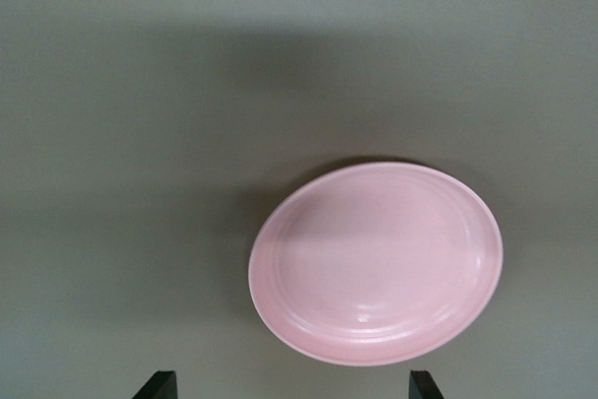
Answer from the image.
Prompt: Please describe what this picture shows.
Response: A shiny pink oval plate sits on a grey surface, with the dark tips of a gripper visible at the bottom edge.

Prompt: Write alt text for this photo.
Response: A pink oval dish lies on a plain grey surface, seen from above.

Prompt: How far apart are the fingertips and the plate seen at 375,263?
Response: roughly 17.5 cm

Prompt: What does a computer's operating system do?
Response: It manages the computer's hardware and lets other programs run on it.

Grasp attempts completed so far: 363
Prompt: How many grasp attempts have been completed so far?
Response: So far, 363 grasp attempts have been completed.

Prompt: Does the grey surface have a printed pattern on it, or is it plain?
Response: Plain, with soft shadows

